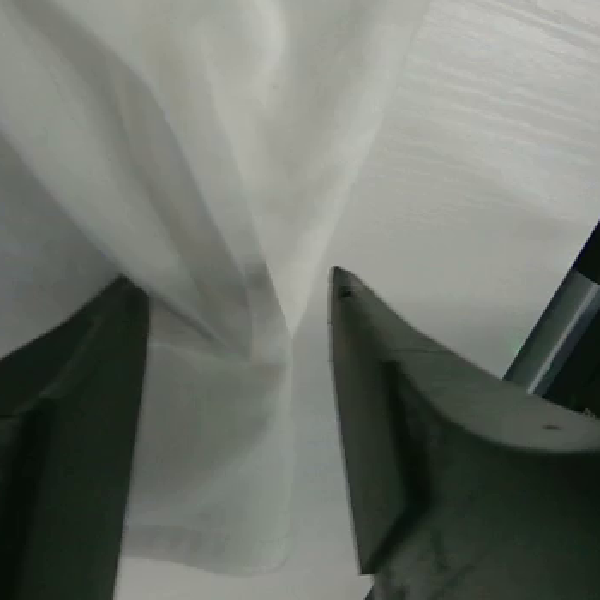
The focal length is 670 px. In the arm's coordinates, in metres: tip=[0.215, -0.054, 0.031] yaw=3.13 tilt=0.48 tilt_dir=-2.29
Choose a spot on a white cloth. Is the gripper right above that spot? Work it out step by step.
White cloth: at (131, 48)
Spot straight below the gripper: (236, 287)
Error right in the image ≈ -0.018 m
Error up in the image ≈ 0.055 m
Image right, in the arm's axes = (cos(yaw), sin(yaw)) = (cos(3.13), sin(3.13)) = (-1.000, 0.012)
Image up, in the arm's axes = (-sin(yaw), cos(yaw)) = (-0.012, -1.000)
Move = error right × image right + error up × image up = -0.018 × (-1.000, 0.012) + 0.055 × (-0.012, -1.000) = (0.017, -0.055) m
Target = tip + move = (0.215, -0.054) + (0.017, -0.055) = (0.232, -0.109) m
Length of the move = √(0.017² + (-0.055)²) = 0.058 m
Lined up (within 0.02 m)? 0.058 ≥ 0.02, so no
